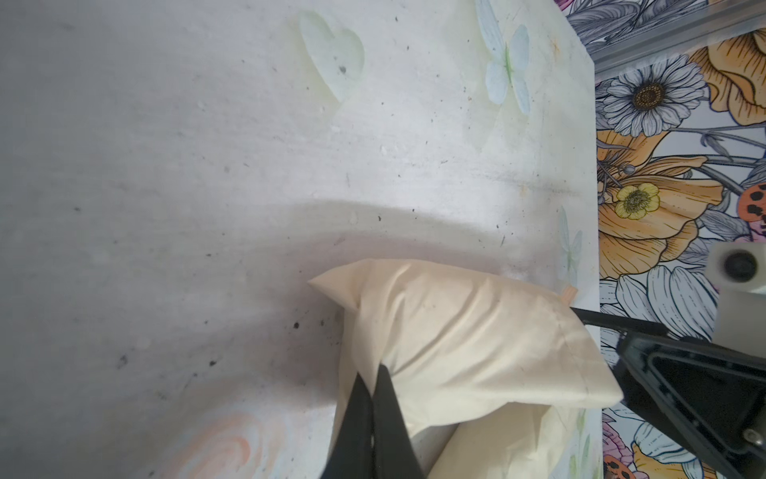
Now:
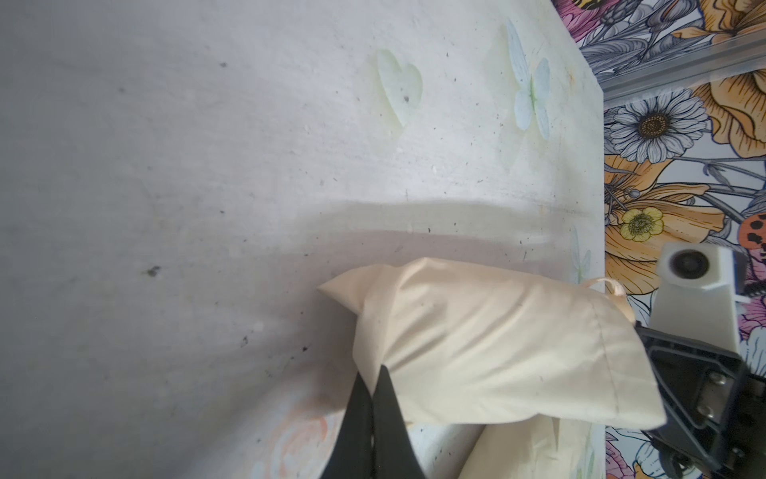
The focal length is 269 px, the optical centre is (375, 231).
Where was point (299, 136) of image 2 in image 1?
[190, 114]
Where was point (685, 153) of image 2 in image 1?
[681, 124]
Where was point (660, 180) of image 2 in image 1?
[655, 153]
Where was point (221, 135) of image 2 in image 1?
[71, 115]
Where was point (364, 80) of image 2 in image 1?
[282, 47]
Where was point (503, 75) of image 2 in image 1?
[471, 43]
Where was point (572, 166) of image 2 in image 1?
[559, 142]
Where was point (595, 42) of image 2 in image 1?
[582, 8]
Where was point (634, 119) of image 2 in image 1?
[628, 90]
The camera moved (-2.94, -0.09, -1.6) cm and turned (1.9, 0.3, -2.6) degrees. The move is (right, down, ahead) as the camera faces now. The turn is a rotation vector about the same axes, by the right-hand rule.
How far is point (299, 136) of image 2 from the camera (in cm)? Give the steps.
Match in image 1: (190, 114)
Lens distortion: small
Without the rotation = (190, 114) rotated by (-1.9, -0.3, 2.6) degrees = (196, 116)
Parallax in x = 196 - 299 = -103 px
Pixels from centre = 196 - 375 = -179 px
Depth = (focal length × move right - pixels from centre × move ahead) / parallax = (269 × (-2.94) - (-179) × (-1.6)) / (-103) = (-790.86 - 286.4) / (-103) = -1077.26 / (-103) = 10.5 cm
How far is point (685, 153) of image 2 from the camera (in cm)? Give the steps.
Match in image 1: (681, 124)
Lens distortion: small
Without the rotation = (681, 124) rotated by (-1.9, -0.3, 2.6) degrees = (679, 148)
Parallax in x = 679 - 685 = -6 px, too small to triangulate
Estimated depth ≈ 46.0 cm
